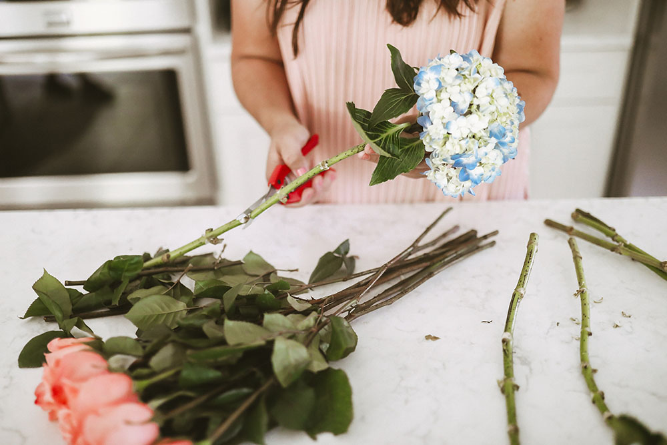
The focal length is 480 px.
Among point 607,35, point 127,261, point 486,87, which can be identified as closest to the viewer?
point 486,87

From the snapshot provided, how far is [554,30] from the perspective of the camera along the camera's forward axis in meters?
0.84

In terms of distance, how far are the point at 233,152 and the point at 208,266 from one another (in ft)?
4.50

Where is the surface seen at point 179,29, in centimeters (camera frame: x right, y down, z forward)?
(-56, -71, 175)

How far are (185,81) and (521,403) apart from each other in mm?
1680

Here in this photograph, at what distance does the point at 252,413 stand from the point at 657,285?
0.55 meters

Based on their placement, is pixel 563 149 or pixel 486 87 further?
pixel 563 149

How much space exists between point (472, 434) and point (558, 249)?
0.37 metres

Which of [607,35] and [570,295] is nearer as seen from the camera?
[570,295]

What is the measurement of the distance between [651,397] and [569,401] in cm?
8

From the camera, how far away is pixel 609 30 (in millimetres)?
1749

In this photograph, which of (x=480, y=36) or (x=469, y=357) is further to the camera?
(x=480, y=36)

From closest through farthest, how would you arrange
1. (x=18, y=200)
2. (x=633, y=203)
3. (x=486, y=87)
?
(x=486, y=87) → (x=633, y=203) → (x=18, y=200)

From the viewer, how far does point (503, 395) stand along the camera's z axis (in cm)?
47

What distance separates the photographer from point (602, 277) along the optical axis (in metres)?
0.64

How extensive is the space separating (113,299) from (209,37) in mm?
1426

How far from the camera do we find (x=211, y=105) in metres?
1.87

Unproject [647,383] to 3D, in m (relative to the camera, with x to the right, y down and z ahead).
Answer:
(0.32, 0.16, 0.48)

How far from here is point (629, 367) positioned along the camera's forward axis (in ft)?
1.65

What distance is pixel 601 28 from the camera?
5.77 feet

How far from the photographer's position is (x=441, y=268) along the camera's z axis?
654mm

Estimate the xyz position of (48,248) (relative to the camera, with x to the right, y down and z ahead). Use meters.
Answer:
(-0.44, 0.04, 0.74)

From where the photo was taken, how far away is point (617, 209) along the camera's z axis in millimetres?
792
